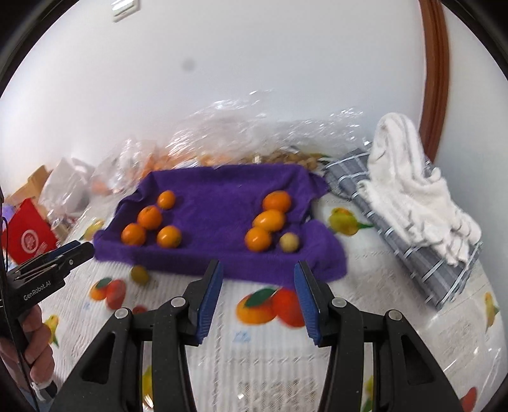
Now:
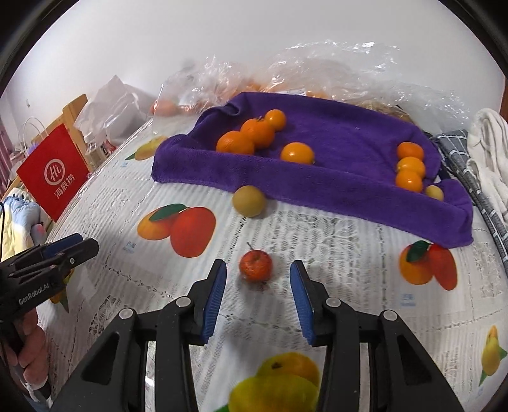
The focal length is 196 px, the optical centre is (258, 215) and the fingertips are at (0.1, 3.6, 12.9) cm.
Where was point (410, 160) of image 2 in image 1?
[267, 214]
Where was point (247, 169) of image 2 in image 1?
[136, 255]
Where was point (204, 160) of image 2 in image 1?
[116, 249]
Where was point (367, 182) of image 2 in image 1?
[212, 253]
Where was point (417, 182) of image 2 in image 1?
[263, 238]
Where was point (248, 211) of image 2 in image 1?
[139, 282]
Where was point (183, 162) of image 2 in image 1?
[106, 250]
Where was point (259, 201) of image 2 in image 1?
[143, 276]
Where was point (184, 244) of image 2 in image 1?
[112, 304]
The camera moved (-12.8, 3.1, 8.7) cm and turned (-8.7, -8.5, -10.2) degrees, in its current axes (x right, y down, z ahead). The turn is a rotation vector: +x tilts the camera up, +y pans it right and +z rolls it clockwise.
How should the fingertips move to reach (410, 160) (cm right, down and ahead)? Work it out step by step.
In image 1: (267, 214)
Lens distortion: too large to triangulate
Estimated depth ≈ 17.2 cm
Right of the camera ≈ 17.9 cm
Down from the camera ≈ -6.5 cm
From the fingertips = (right, down, depth) - fingertips = (17.9, -6.5, 17.2) - (0.1, 3.6, 12.9) = (17.8, -10.1, 4.3) cm
Is that point where the fingertips would close? no
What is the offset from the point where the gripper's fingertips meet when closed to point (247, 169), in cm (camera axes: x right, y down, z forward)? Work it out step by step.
In image 1: (136, 255)
Lens distortion: too large to triangulate
Estimated depth ≈ 16.9 cm
Right of the camera = (x - centre x) × depth / focal length = (247 - 258) × 16.9 / 196 = -0.9 cm
Down from the camera = (y - centre y) × depth / focal length = (169 - 215) × 16.9 / 196 = -4.0 cm
From the fingertips = (right, down, depth) - fingertips = (-0.9, -4.0, 16.9) - (0.1, 3.6, 12.9) = (-1.0, -7.6, 4.0) cm
Is that point where the fingertips would close? no
